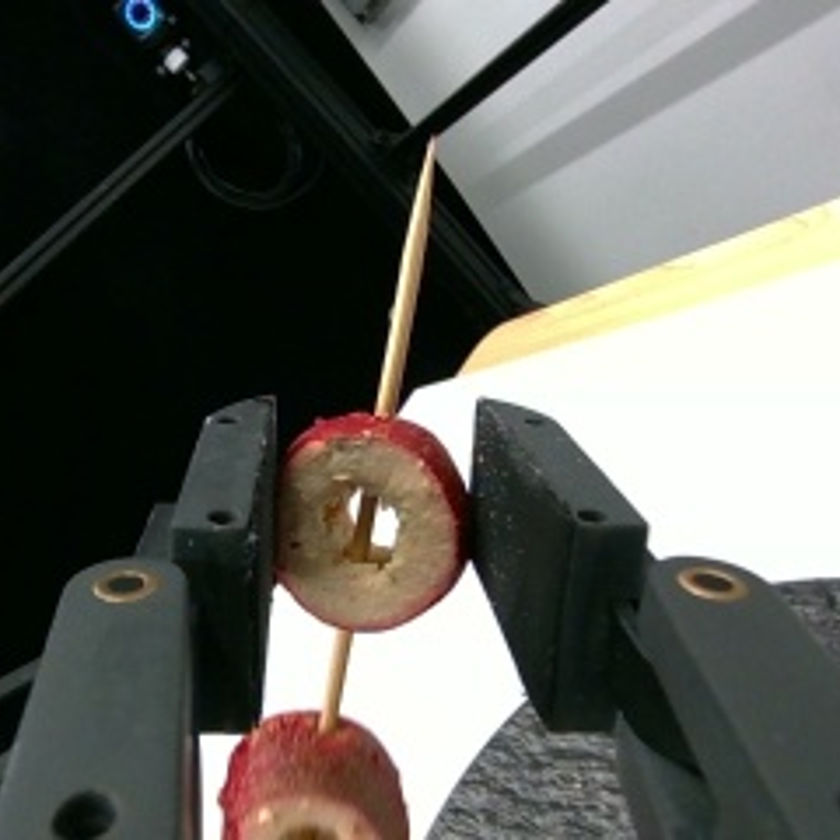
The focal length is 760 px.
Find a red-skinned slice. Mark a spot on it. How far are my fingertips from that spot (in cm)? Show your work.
Where the fingertips would meet: at (376, 477), depth: about 11.2 cm
Red-skinned slice: at (362, 453), depth: about 10.9 cm
Ahead = object depth - fingertip depth = 10.9 - 11.2 = -0.3 cm
Right of the fingertips: about -0.2 cm
Down from the fingertips: about -0.4 cm
Distance = sqrt(ahead^2 + right^2 + down^2) = sqrt((-0.3)^2 + (-0.2)^2 + (-0.4)^2) = 0.5 cm
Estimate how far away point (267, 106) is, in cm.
152.3
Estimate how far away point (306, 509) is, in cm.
11.2
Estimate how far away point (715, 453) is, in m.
0.315
